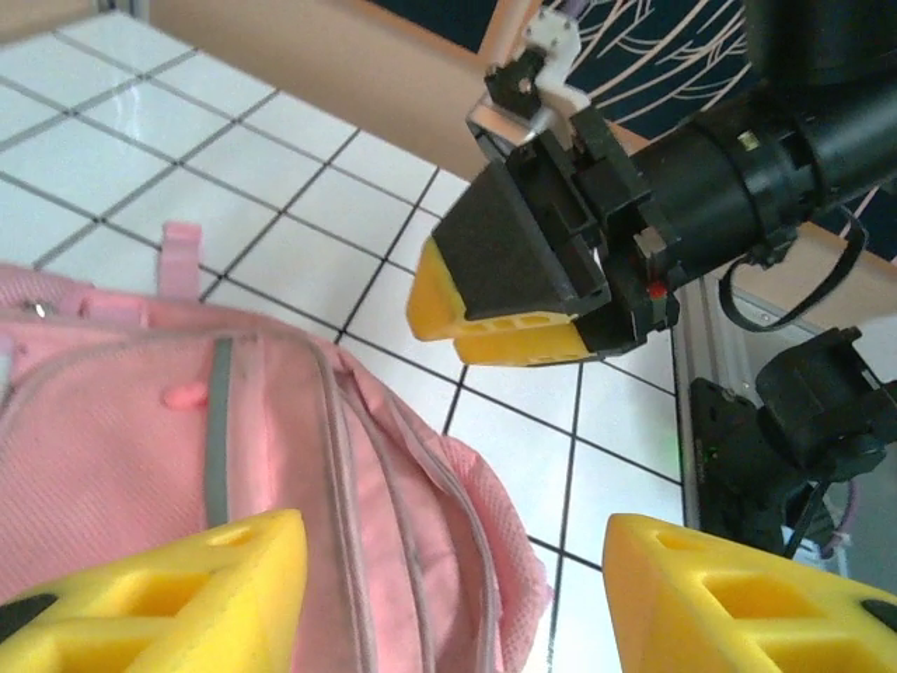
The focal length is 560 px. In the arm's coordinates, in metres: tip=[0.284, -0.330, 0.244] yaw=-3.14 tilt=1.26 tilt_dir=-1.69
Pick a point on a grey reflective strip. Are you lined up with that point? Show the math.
Grey reflective strip: at (219, 384)
Going straight down, the gripper lands: below the image
Gap right in the image ~ -0.067 m
Gap up in the image ~ 0.131 m
Image right, in the arm's axes = (cos(yaw), sin(yaw)) = (cos(-3.14), sin(-3.14)) = (-1.000, -0.002)
Image up, in the arm's axes = (-sin(yaw), cos(yaw)) = (0.002, -1.000)
Move = gap right * image right + gap up * image up = -0.067 * (-1.000, -0.002) + 0.131 * (0.002, -1.000) = (0.067, -0.131) m
Target = tip + move = (0.284, -0.330) + (0.067, -0.131) = (0.351, -0.461) m
Length of the move = sqrt(0.067**2 + (-0.131)**2) = 0.147 m
Lined up (within 0.02 m)? 0.147 >= 0.02, so no
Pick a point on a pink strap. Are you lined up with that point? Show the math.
Pink strap: at (182, 237)
Going straight down, the gripper lands: below the image
Gap right in the image ~ -0.142 m
Gap up in the image ~ 0.318 m
Image right, in the arm's axes = (cos(yaw), sin(yaw)) = (cos(-3.14), sin(-3.14)) = (-1.000, -0.002)
Image up, in the arm's axes = (-sin(yaw), cos(yaw)) = (0.002, -1.000)
Move = gap right * image right + gap up * image up = -0.142 * (-1.000, -0.002) + 0.318 * (0.002, -1.000) = (0.143, -0.318) m
Target = tip + move = (0.284, -0.330) + (0.143, -0.318) = (0.427, -0.648) m
Length of the move = sqrt(0.143**2 + (-0.318)**2) = 0.349 m
Lined up (within 0.02 m)? 0.349 >= 0.02, so no
